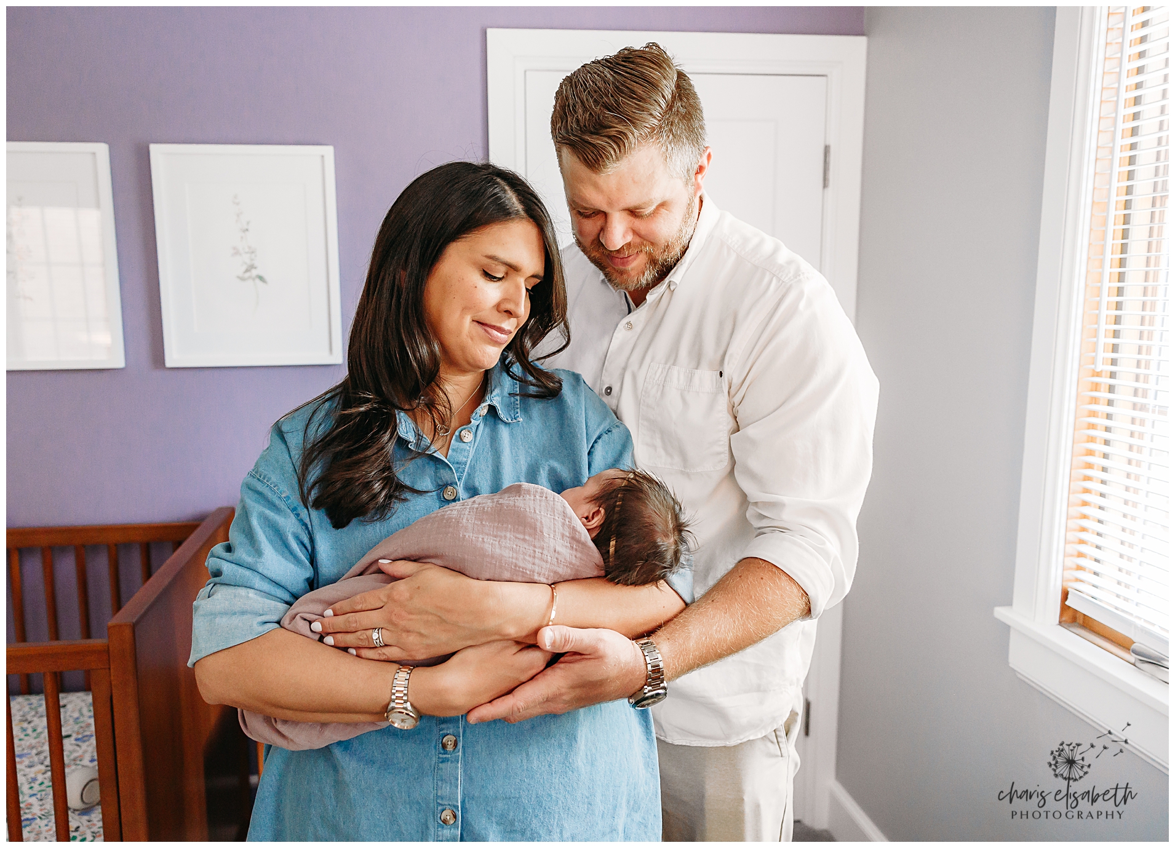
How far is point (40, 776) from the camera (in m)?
1.901
